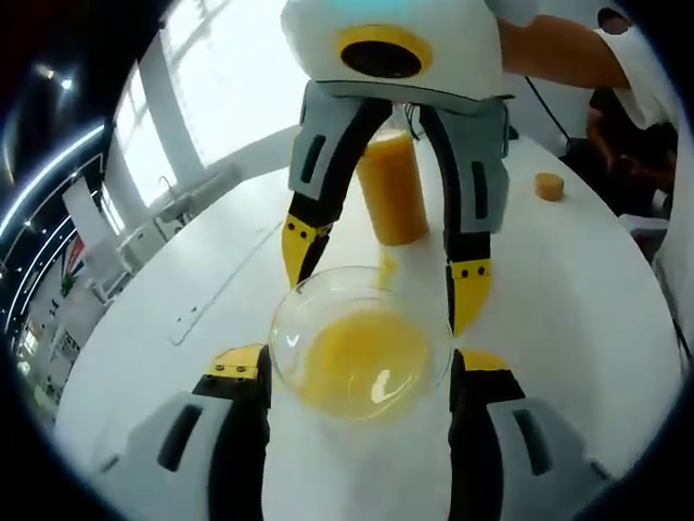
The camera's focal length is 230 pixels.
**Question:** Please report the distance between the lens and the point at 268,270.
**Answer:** 295 mm

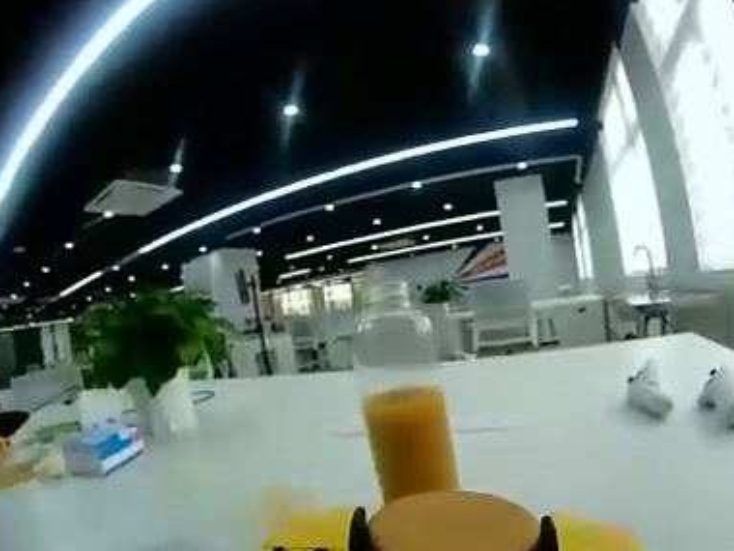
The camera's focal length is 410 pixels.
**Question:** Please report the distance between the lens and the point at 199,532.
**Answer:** 338 mm

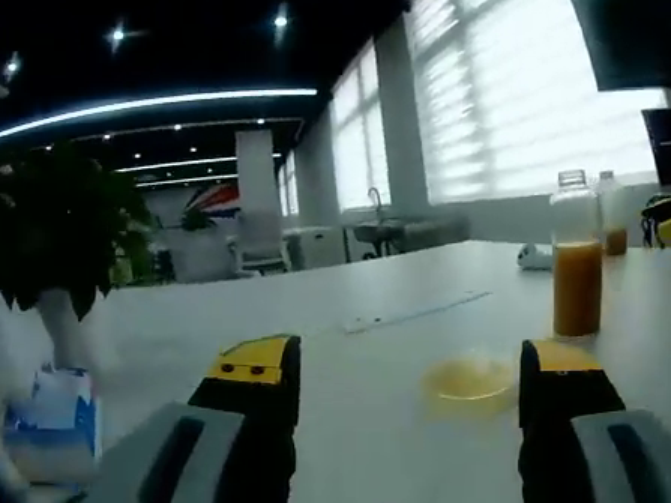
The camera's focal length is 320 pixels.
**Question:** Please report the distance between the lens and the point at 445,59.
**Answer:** 1754 mm

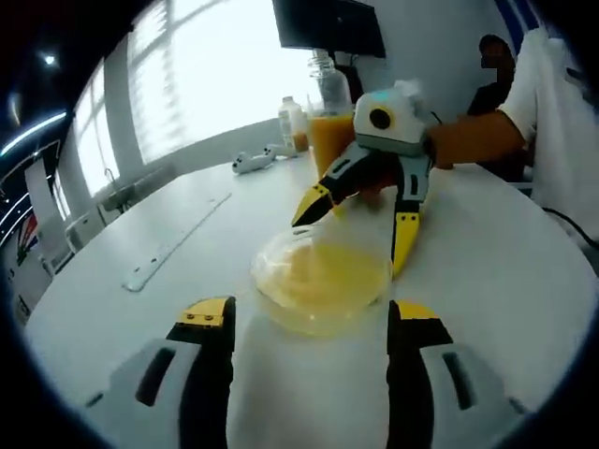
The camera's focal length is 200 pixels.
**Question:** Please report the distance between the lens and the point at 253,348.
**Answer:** 111 mm

